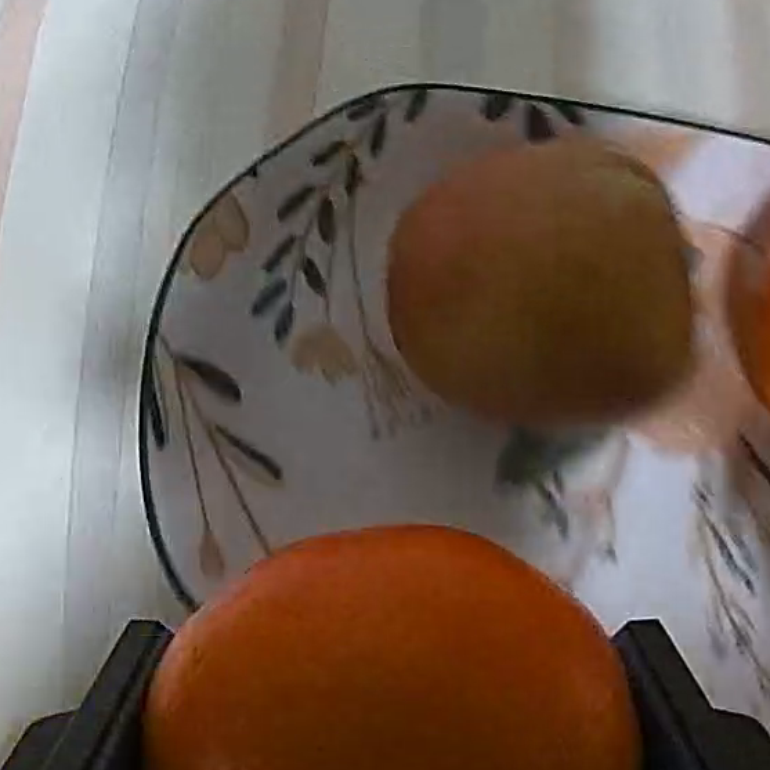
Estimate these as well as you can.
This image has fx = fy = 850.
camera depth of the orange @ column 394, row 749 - 8.0 centimeters.
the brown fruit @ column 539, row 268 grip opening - 6.2 centimeters.
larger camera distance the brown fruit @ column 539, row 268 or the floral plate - The floral plate.
